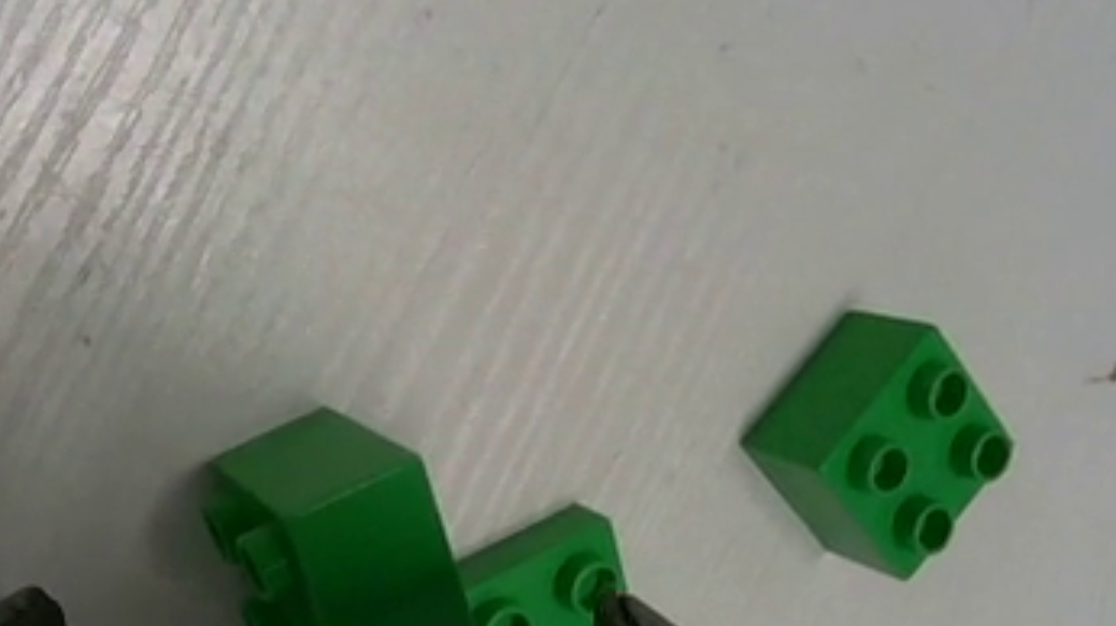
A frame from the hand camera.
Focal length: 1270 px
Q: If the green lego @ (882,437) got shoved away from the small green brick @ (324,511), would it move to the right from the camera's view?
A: yes
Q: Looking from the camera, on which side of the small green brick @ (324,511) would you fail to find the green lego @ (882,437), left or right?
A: left
